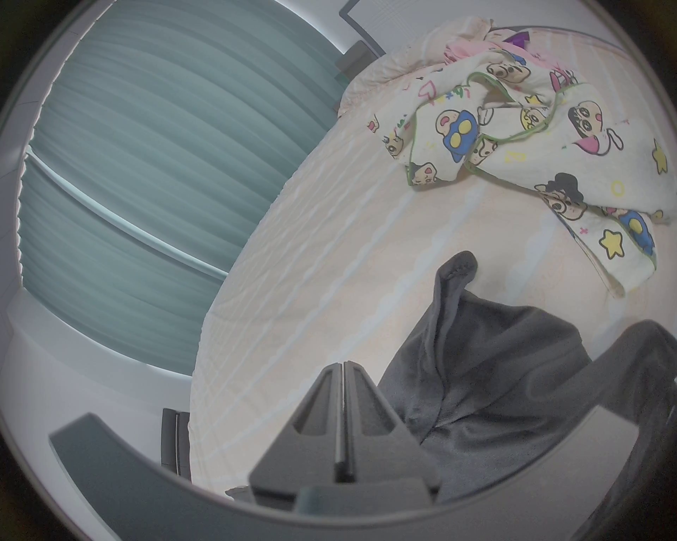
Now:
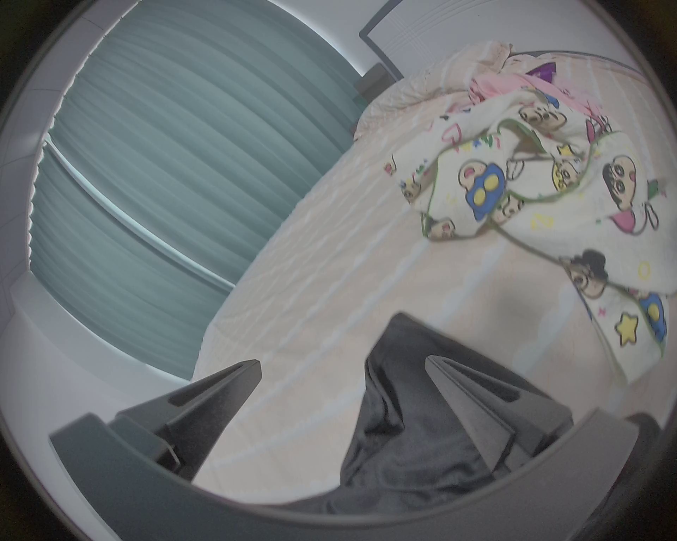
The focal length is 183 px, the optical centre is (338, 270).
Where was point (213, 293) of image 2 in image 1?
[209, 283]
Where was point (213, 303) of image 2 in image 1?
[209, 293]
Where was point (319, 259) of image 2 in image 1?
[311, 227]
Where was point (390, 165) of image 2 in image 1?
[373, 122]
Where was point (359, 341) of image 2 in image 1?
[355, 289]
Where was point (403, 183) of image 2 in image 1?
[386, 138]
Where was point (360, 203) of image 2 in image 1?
[347, 171]
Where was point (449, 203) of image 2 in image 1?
[429, 148]
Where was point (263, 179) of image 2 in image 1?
[249, 163]
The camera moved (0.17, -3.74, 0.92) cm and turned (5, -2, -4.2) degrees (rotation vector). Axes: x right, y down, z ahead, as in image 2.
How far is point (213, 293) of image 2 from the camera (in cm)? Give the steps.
Match in image 1: (209, 283)
Lens distortion: too large to triangulate
Estimated depth: about 127.6 cm
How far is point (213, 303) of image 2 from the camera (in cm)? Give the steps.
Match in image 1: (209, 293)
Lens distortion: too large to triangulate
Estimated depth: about 131.0 cm
